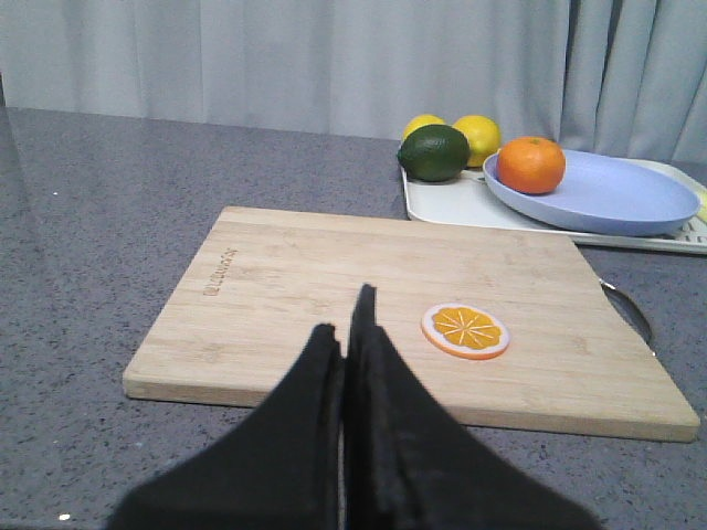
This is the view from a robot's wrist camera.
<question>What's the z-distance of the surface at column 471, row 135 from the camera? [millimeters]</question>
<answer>687 mm.</answer>
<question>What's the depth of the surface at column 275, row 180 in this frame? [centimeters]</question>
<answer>63.2 cm.</answer>
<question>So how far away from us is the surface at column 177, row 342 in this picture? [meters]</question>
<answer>0.335 m.</answer>
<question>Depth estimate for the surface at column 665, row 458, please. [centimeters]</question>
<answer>30.5 cm.</answer>
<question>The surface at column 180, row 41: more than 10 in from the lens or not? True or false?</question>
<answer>True.</answer>
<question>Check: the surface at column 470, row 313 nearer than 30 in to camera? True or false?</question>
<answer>True.</answer>
